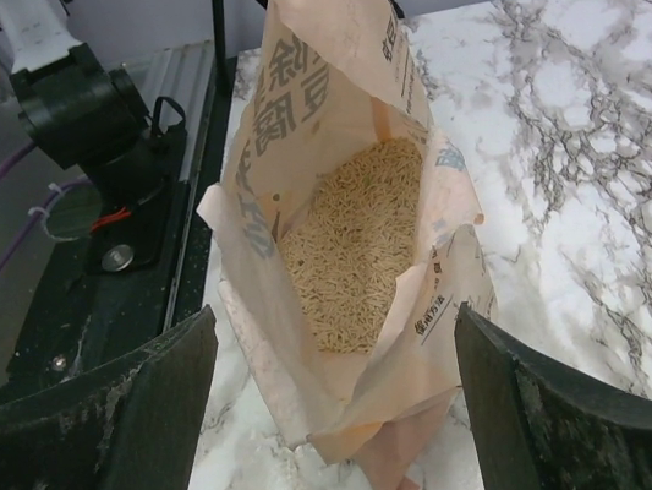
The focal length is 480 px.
What distance separates point (x=437, y=437) from the camera? In cm, please. 28.9 cm
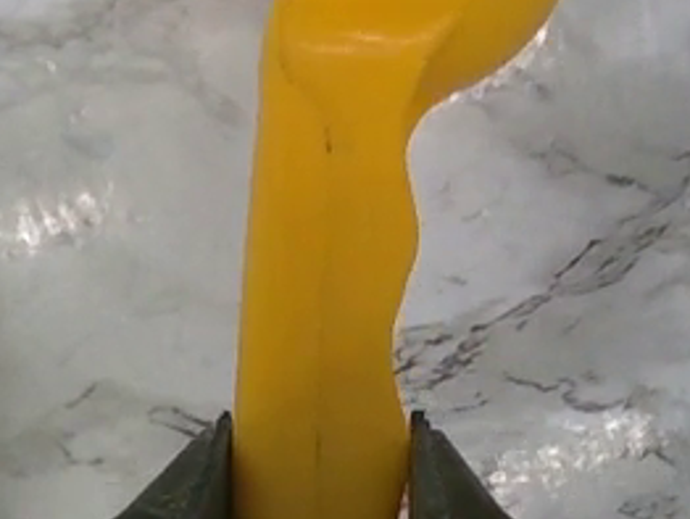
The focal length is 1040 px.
What distance separates point (x=164, y=135) from the camera? In cm, please. 22.5 cm
